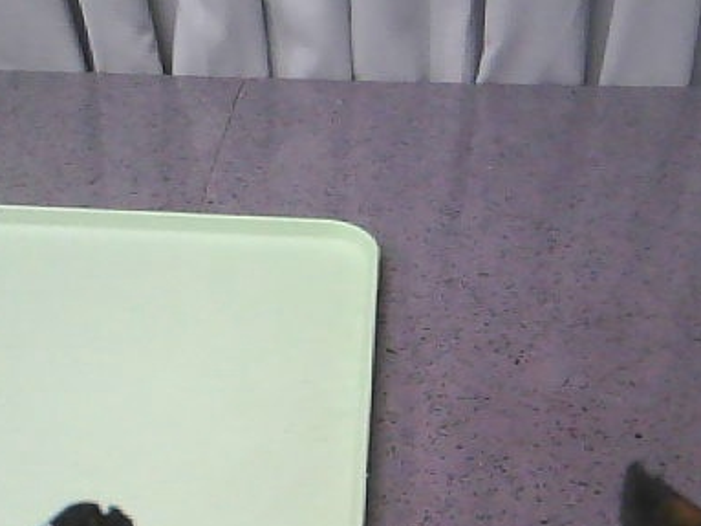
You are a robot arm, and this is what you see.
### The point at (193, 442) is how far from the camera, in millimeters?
398 millimeters.

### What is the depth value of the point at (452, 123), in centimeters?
Estimated at 68.0 centimeters.

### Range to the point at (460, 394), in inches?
That's 16.9 inches.

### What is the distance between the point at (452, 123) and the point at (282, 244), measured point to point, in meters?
Approximately 0.208 meters.

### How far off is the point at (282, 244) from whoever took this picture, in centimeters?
Looks like 53.5 centimeters.

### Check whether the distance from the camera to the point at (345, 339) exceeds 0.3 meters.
Yes.

